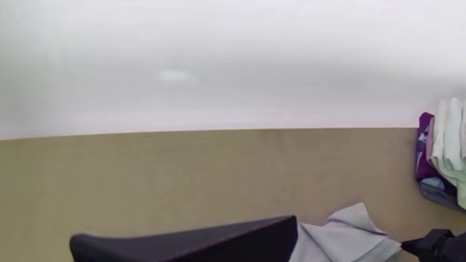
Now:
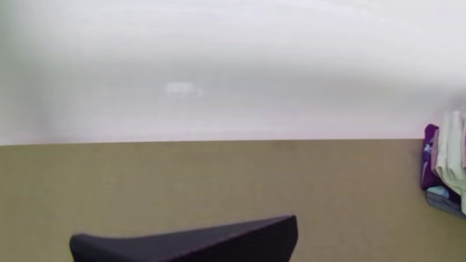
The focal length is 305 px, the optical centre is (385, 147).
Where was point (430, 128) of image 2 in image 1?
[425, 116]
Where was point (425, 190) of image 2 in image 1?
[420, 181]
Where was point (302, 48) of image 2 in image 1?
[291, 33]
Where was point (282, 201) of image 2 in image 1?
[270, 194]
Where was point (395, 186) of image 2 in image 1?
[389, 177]
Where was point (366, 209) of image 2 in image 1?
[358, 201]
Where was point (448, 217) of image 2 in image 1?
[443, 210]
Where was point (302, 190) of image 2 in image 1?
[291, 183]
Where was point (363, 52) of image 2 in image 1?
[355, 37]
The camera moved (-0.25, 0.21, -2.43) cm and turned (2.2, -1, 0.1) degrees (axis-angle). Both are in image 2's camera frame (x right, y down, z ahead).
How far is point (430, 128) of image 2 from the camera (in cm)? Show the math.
In image 1: (425, 116)
Lens distortion: small
Corrected for the turn = (425, 116) rotated by (-2.2, 1, -0.1) degrees = (430, 128)
Shift in x = 430 - 430 = 0 px, too small to triangulate
Depth by eye: about 75.9 cm
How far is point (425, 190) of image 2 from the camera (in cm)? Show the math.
In image 1: (420, 181)
Lens distortion: small
Corrected for the turn = (420, 181) rotated by (-2.2, 1, -0.1) degrees = (426, 193)
Shift in y = 193 - 190 = 3 px, too small to triangulate
Depth by eye: about 64.0 cm
